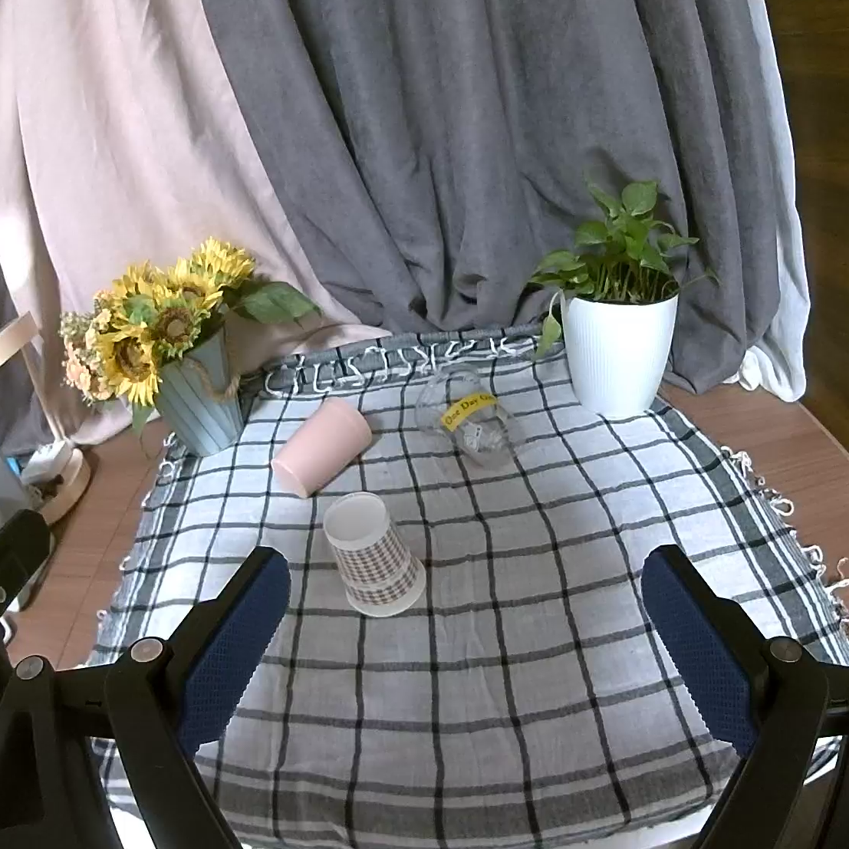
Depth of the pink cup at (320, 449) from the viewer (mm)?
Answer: 509 millimetres
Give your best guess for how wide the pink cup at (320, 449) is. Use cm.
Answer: 6.8 centimetres
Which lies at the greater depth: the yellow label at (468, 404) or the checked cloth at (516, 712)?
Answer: the yellow label
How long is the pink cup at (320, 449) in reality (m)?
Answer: 0.120 metres
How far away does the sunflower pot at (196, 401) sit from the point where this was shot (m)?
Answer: 0.548 metres
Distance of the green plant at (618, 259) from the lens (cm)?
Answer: 46.6 centimetres
